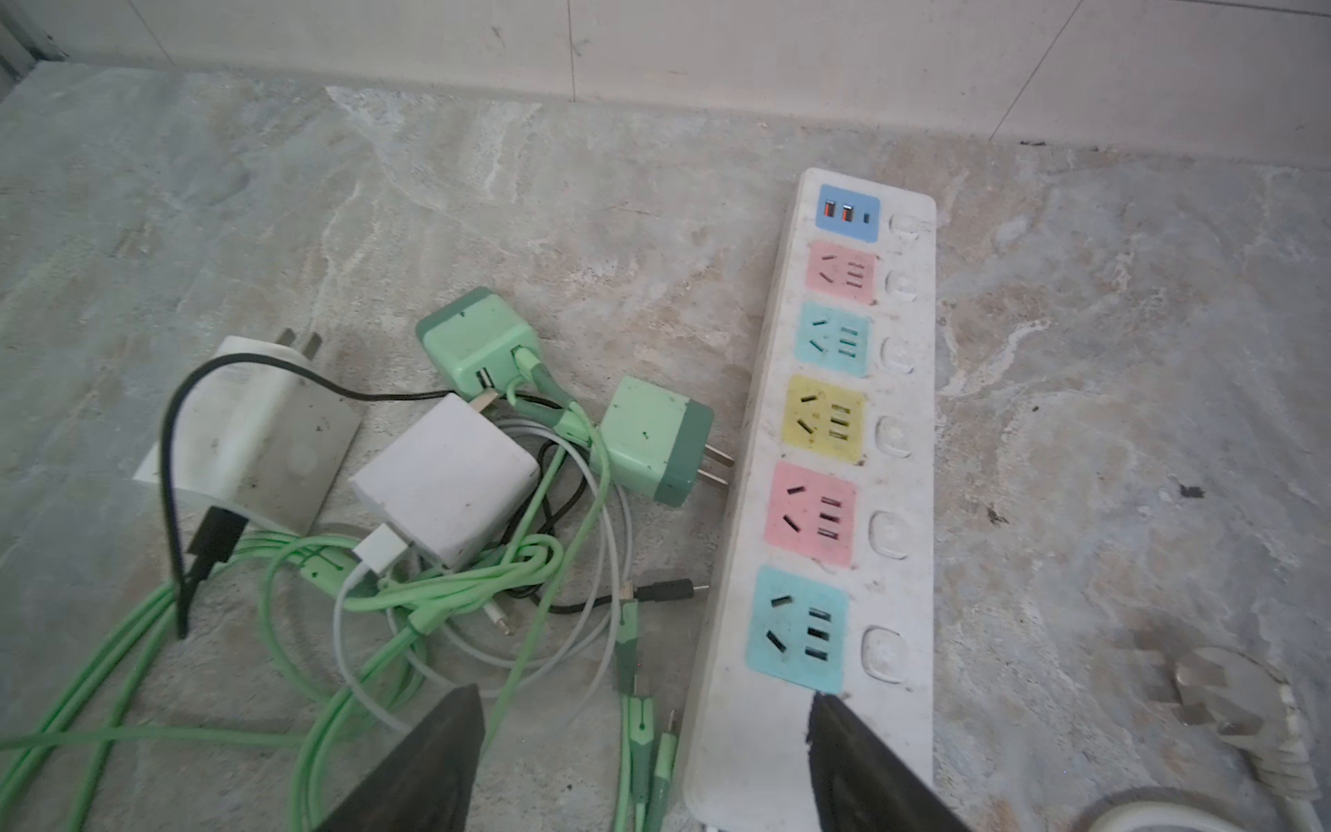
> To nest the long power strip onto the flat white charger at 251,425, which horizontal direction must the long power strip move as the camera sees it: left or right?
left
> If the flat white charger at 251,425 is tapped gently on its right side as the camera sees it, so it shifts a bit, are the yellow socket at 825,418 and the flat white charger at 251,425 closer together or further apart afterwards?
further apart
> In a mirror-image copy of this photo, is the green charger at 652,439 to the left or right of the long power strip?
right
